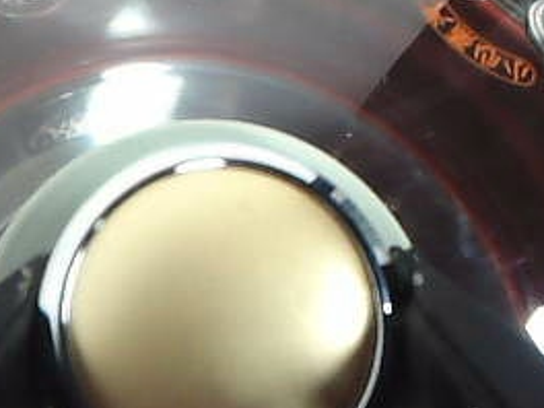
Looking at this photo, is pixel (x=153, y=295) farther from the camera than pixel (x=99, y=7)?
no
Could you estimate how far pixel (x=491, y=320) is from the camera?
11.0cm
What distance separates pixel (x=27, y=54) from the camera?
20.9cm
